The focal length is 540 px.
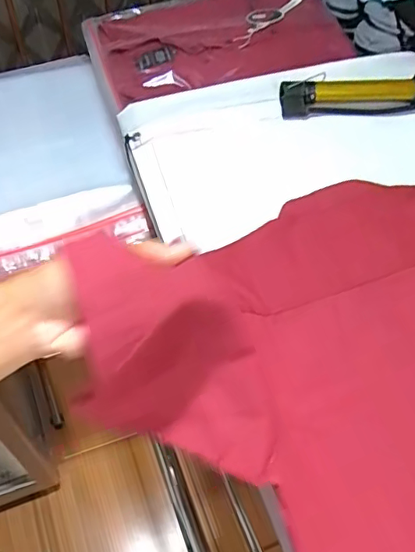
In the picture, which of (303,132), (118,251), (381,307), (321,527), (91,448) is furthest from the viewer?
(91,448)

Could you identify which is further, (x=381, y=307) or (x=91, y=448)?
(x=91, y=448)

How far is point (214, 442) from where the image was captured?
372 millimetres

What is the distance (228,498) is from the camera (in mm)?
1324

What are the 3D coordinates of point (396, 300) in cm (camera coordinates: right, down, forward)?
(19.7, 2.5, 56.2)

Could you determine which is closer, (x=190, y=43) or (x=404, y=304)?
(x=404, y=304)

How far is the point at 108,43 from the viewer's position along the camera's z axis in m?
0.827

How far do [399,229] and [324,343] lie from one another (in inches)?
6.72

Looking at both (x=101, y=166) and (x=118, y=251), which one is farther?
(x=101, y=166)

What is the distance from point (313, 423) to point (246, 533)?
0.940 metres

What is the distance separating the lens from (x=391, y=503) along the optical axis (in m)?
0.504

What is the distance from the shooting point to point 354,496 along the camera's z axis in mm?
506

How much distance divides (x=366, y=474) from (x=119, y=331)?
297 mm

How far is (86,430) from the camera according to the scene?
4.741ft

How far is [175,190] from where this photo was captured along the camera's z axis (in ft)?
2.354

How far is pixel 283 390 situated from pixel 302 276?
0.121 meters

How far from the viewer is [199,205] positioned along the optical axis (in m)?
0.741

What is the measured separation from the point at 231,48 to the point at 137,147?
0.259 metres

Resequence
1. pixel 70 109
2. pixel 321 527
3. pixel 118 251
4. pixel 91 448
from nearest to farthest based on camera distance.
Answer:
pixel 118 251 → pixel 321 527 → pixel 70 109 → pixel 91 448

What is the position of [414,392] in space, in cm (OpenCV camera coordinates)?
(20.1, 11.4, 52.4)

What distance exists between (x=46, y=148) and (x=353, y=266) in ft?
1.680

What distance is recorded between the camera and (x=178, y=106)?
0.696 metres

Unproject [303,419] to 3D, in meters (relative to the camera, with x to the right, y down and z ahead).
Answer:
(0.091, 0.136, 0.508)
